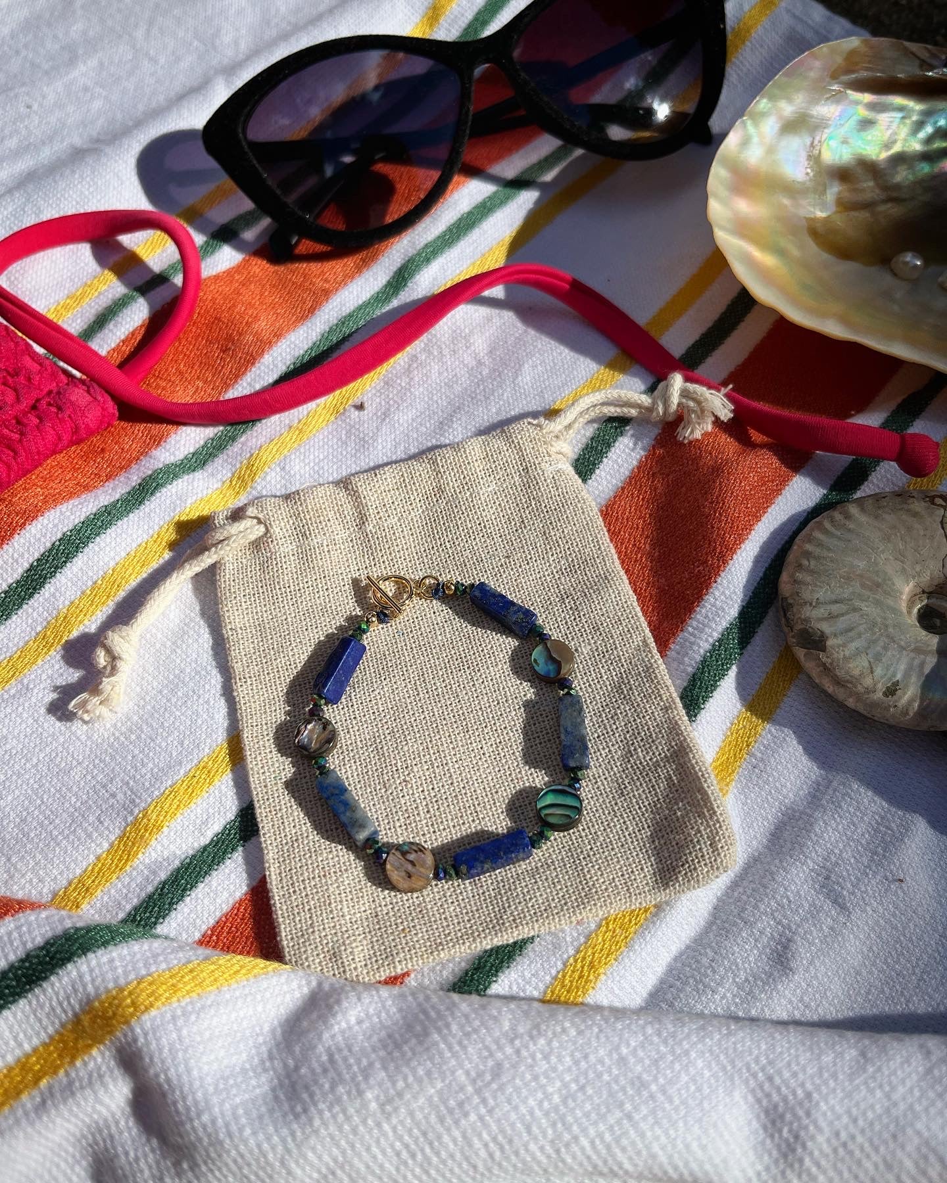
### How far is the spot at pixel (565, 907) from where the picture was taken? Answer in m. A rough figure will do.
0.30 m

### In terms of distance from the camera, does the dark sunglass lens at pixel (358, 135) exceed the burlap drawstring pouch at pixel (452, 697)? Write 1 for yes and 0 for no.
1

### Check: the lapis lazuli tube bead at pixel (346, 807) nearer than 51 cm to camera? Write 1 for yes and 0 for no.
1

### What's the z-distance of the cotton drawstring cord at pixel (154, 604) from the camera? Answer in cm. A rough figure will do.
33 cm

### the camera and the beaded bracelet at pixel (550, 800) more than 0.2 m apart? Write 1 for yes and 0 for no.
1

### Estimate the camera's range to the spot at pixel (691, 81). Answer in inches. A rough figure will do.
16 in

